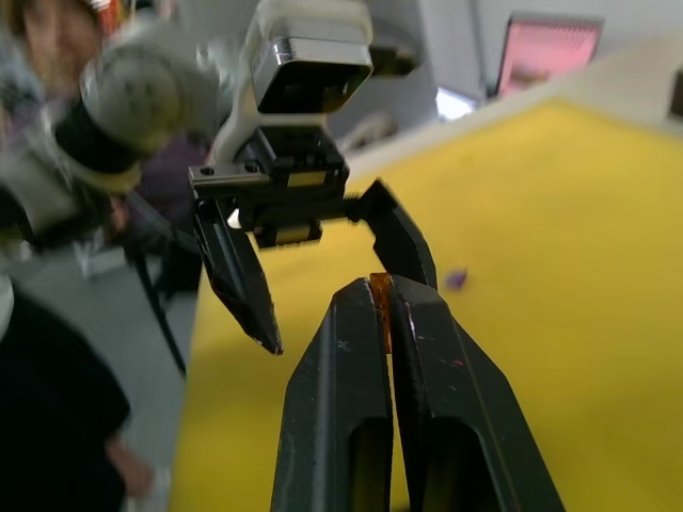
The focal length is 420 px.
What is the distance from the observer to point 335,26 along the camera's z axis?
0.522 ft

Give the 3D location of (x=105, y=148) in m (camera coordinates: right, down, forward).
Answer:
(-0.154, -0.071, 0.272)

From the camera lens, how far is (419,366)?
65 mm

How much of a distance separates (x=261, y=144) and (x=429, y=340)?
145mm

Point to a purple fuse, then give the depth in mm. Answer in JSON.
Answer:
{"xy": [457, 280], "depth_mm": 364}

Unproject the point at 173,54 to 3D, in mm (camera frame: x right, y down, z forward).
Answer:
(-96, -115, 237)

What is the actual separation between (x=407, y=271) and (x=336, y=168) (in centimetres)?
5.9

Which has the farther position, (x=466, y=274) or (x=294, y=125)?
(x=466, y=274)

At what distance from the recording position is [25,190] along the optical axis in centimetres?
28.2

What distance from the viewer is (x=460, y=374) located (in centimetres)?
6.4

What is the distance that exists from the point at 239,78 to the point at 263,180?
4.6 cm

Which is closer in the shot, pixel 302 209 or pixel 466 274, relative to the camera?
pixel 302 209

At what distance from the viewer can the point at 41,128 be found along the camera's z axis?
10.72 inches

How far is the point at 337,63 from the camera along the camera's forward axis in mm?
158

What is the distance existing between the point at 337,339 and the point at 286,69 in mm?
120

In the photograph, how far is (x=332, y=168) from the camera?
197 millimetres

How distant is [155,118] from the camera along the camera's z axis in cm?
25.9
